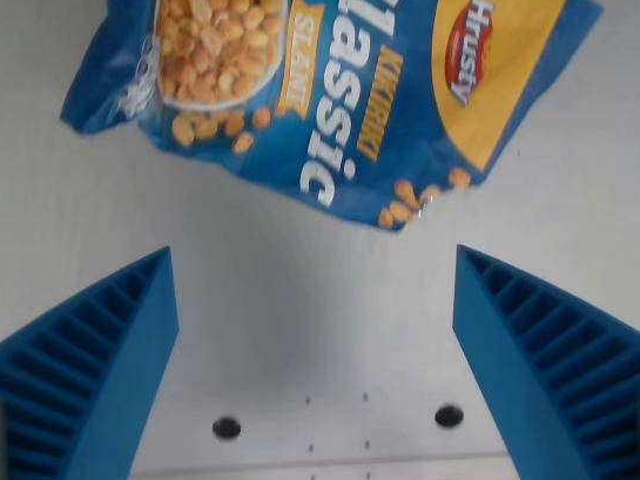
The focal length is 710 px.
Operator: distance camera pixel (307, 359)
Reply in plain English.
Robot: Pixel (307, 359) is at a depth of 430 mm.
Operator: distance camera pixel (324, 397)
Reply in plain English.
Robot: Pixel (324, 397) is at a depth of 441 mm.
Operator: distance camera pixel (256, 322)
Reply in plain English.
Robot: Pixel (256, 322) is at a depth of 420 mm.
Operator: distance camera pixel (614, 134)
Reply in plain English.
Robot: Pixel (614, 134) is at a depth of 381 mm.
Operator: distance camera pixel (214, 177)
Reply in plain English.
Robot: Pixel (214, 177) is at a depth of 386 mm.
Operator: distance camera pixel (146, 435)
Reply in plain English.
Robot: Pixel (146, 435) is at a depth of 449 mm.
